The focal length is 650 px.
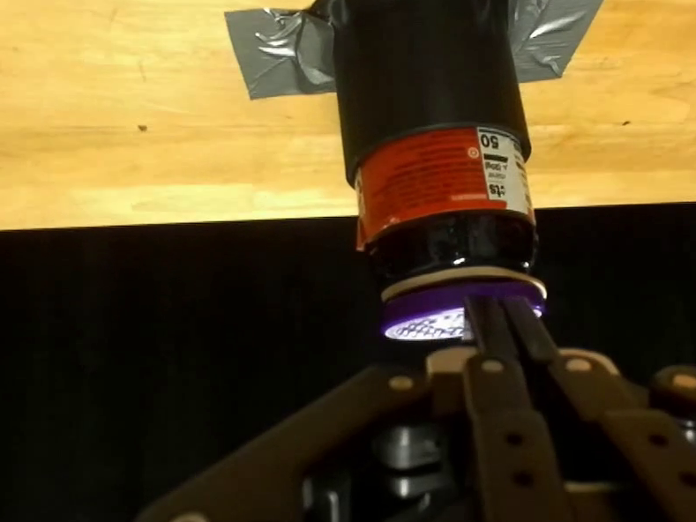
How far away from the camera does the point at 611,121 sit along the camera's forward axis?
1.337 feet

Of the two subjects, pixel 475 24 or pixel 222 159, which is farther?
pixel 222 159

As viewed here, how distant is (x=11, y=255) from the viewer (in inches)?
24.80

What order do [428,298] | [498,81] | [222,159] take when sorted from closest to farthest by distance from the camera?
[428,298], [498,81], [222,159]

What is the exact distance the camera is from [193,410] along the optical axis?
0.62m

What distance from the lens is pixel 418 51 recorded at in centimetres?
24.5

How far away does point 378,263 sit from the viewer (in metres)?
0.24

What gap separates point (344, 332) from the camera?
0.66 meters

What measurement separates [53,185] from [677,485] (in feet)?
1.33

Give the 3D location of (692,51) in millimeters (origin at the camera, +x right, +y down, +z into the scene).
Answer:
(185, -113, 337)

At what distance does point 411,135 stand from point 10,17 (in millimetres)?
166

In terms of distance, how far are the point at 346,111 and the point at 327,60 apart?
45 millimetres

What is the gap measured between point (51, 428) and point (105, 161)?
32.4 cm

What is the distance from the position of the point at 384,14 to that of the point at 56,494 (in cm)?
52.9

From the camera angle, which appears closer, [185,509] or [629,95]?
[185,509]

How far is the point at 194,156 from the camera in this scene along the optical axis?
39.5cm

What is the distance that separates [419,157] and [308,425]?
0.15 meters

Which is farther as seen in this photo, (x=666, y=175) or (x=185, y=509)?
(x=666, y=175)

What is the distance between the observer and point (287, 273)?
66.7cm

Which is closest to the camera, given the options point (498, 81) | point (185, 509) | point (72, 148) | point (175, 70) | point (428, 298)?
point (185, 509)

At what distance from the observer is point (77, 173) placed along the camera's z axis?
39.9 cm

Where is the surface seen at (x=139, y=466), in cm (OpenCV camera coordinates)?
(-18.8, 18.7, 60.3)

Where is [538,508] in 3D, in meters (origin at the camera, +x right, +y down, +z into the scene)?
(0.024, 0.031, 0.081)
